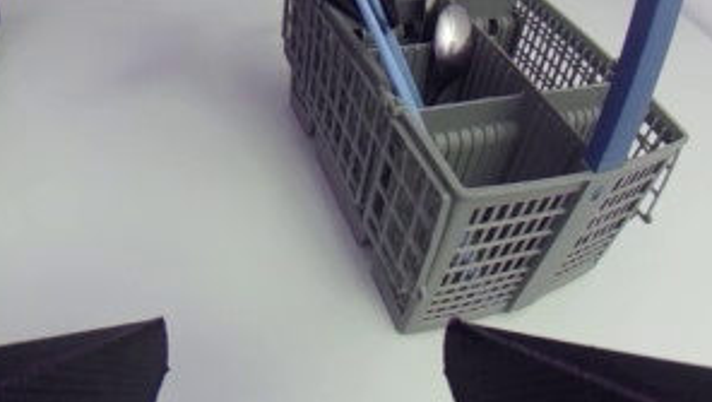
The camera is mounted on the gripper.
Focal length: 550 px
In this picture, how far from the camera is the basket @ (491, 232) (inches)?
around 9.1 inches
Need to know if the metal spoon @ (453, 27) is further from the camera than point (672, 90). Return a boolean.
false
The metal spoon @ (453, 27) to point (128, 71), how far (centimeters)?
around 27.7 centimeters
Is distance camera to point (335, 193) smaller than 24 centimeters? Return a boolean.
false
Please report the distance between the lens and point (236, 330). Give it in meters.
around 0.278 meters
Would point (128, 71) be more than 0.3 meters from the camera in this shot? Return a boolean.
true
